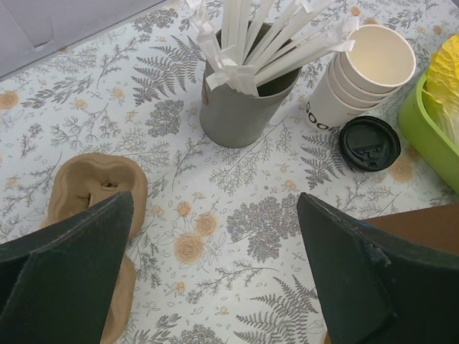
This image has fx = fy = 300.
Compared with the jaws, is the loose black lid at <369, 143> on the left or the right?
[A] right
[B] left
[A] right

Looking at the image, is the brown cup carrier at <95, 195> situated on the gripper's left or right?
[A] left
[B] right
[A] left

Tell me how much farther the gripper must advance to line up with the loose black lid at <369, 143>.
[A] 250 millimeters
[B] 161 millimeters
[A] 250 millimeters

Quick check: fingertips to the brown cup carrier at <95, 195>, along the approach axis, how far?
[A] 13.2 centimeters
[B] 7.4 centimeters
[A] 13.2 centimeters

